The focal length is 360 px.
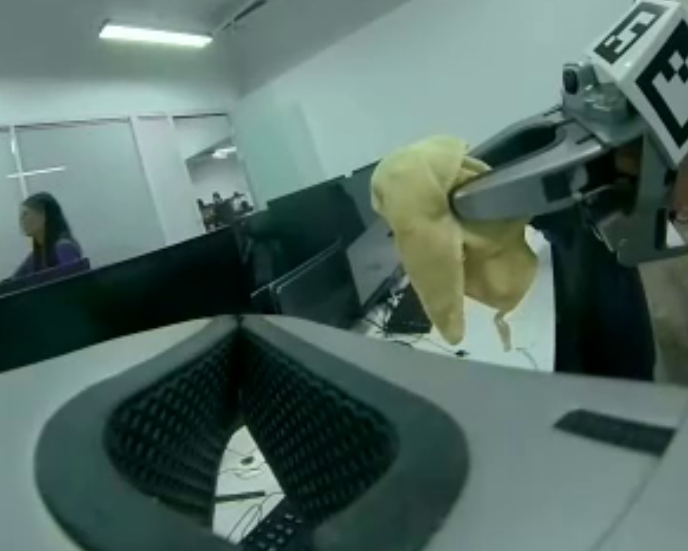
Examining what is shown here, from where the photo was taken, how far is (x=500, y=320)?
306 millimetres

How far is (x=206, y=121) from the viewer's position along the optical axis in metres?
3.60

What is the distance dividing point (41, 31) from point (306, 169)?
10.415 ft

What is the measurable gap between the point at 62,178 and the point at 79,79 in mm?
1010

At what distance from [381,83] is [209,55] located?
88.64 inches

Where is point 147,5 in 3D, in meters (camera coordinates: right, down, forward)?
(-1.959, -2.783, 2.599)

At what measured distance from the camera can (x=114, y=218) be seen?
105.04 inches

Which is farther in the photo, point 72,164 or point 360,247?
point 72,164

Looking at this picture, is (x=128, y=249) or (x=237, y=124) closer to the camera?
(x=128, y=249)

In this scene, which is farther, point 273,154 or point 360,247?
point 273,154

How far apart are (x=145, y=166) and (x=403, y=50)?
110.73 inches

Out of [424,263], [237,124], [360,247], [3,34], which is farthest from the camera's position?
[237,124]

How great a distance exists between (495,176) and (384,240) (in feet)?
3.97

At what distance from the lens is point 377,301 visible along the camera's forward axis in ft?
4.37

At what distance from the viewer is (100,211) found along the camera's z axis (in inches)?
100.22

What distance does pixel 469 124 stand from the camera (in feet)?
10.42

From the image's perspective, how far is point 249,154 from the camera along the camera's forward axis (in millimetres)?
4090

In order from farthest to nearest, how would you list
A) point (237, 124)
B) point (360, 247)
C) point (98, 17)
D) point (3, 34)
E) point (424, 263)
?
1. point (237, 124)
2. point (98, 17)
3. point (3, 34)
4. point (360, 247)
5. point (424, 263)

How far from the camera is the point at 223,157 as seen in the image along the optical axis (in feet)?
12.47

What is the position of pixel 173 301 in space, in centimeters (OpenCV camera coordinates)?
(-26.8, 5.5, 55.0)

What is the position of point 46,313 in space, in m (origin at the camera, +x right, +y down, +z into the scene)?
(-0.380, 0.081, 0.384)

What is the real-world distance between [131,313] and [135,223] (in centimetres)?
285.8

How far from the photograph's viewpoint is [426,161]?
26.1 centimetres
